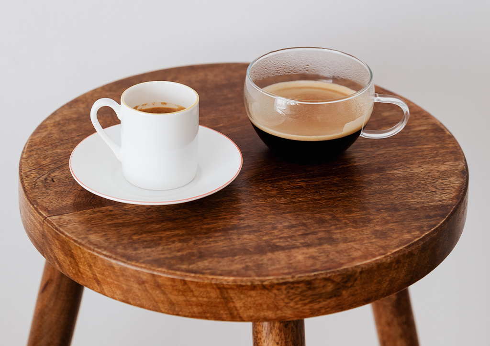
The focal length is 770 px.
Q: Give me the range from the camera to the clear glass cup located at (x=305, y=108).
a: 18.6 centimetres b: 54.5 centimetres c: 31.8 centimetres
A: b
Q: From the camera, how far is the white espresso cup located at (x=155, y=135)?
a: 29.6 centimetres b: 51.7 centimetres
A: b
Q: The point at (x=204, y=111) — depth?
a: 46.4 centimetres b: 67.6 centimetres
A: b
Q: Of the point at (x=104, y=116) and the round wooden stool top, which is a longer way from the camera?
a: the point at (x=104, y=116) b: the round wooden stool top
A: a
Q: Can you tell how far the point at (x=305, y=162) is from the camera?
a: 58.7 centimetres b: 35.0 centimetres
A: a
